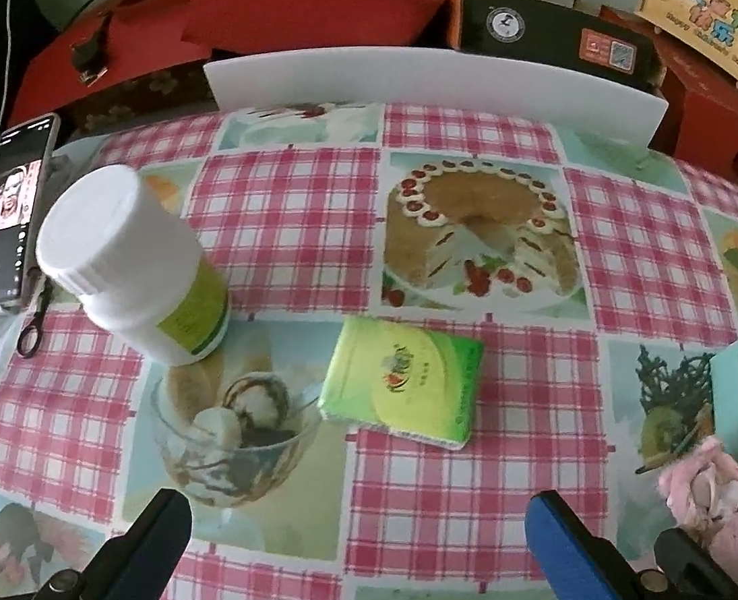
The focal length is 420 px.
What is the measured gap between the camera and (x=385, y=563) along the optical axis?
0.491ft

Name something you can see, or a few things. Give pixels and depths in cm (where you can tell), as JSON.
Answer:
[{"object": "white bottle", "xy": [135, 265], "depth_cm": 13.2}, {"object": "phone", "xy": [11, 218]}, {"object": "green tissue pack", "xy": [403, 390], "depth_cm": 16.7}, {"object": "table", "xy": [284, 232], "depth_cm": 24.0}]

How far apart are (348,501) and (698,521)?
159 millimetres

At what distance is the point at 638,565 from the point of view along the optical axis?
0.137 metres

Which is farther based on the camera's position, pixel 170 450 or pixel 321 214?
pixel 321 214

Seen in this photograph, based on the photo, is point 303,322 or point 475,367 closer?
point 475,367

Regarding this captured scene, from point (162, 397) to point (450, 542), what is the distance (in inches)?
6.33

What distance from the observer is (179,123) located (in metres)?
0.303

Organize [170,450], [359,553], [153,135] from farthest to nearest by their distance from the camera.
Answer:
1. [153,135]
2. [170,450]
3. [359,553]

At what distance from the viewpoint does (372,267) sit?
0.735 feet

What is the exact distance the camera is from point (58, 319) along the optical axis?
22.0 centimetres

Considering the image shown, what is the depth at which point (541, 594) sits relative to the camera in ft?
0.448

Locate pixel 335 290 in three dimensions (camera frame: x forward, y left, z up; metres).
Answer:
(0.218, 0.017, 0.005)

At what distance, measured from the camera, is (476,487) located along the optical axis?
16.5cm

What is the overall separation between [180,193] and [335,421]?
0.191 m

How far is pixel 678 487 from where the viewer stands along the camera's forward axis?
130 millimetres

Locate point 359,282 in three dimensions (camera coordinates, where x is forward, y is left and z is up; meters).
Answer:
(0.220, 0.005, 0.010)

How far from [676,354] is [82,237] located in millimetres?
290
